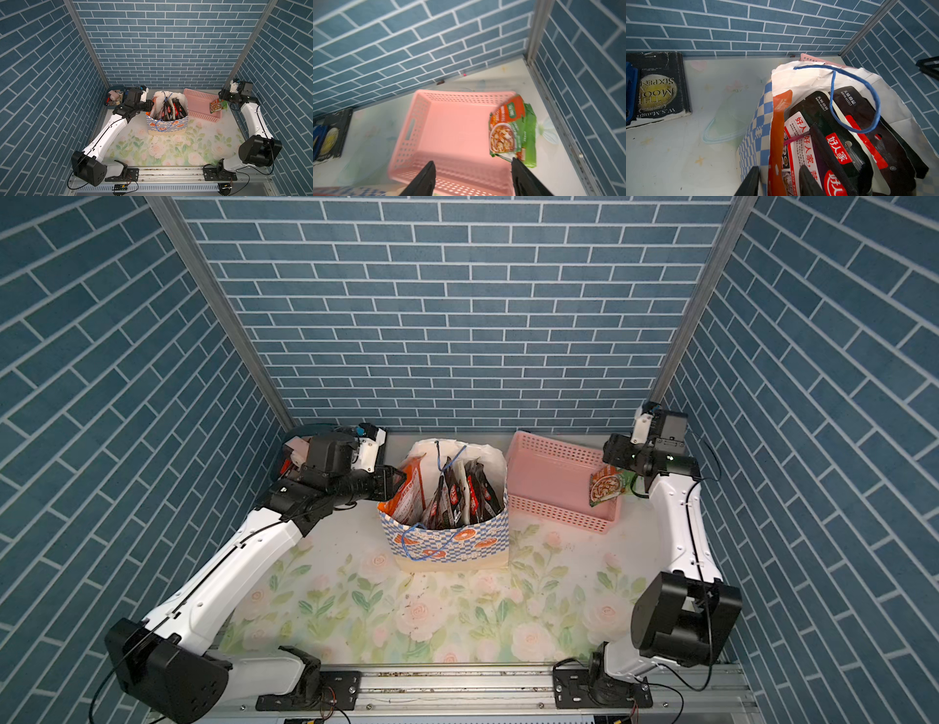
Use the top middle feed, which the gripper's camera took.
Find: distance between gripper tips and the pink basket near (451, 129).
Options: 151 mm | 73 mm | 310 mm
310 mm
